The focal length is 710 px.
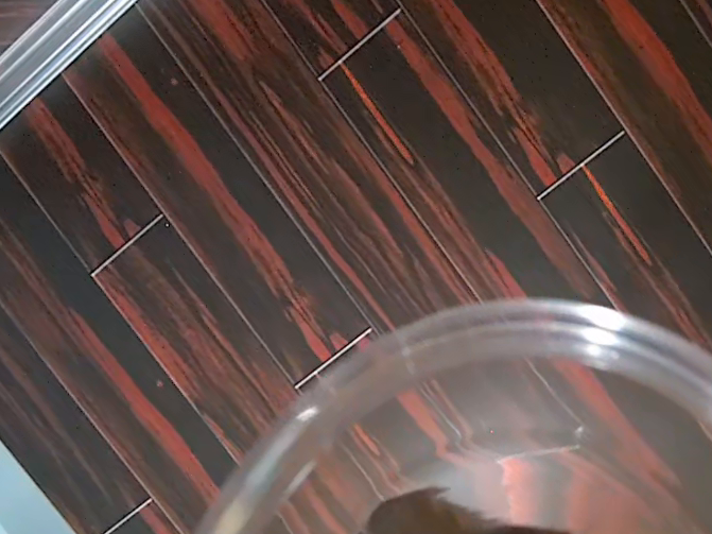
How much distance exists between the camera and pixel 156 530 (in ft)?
3.171

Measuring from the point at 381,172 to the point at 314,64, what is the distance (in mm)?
125

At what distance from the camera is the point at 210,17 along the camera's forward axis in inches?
30.38

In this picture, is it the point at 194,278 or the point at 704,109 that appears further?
the point at 194,278

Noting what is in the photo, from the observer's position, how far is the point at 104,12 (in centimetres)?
79.6

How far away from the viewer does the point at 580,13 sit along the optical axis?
2.130 ft

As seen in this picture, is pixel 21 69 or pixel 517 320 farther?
pixel 21 69

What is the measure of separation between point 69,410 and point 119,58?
0.394 metres

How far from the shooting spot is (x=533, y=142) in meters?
0.699

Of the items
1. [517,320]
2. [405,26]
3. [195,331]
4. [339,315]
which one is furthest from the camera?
[195,331]

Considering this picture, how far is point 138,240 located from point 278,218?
166 mm

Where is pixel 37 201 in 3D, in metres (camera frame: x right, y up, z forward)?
(-0.341, 0.076, 0.895)

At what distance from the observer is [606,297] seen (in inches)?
28.28

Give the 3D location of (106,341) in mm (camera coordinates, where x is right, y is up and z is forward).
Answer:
(-270, -72, 917)

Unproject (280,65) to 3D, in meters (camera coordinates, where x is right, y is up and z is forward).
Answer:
(-0.072, 0.199, 0.762)

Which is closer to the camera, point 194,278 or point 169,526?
point 194,278

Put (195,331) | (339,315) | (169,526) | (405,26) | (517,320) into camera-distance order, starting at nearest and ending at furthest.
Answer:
(517,320)
(405,26)
(339,315)
(195,331)
(169,526)

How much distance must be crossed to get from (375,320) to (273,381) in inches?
5.54

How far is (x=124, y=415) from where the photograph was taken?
937 mm

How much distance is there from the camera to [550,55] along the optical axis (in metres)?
0.670

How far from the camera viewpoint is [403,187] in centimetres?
75.6

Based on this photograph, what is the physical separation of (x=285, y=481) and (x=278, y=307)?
75.8cm

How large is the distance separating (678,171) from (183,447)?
0.638m
